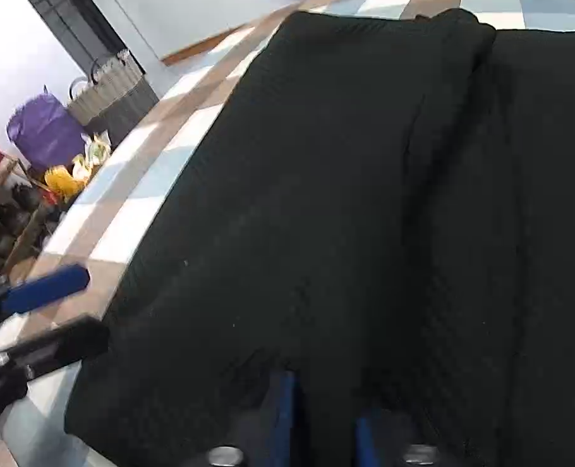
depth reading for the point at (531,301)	11 centimetres.
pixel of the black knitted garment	(490,230)
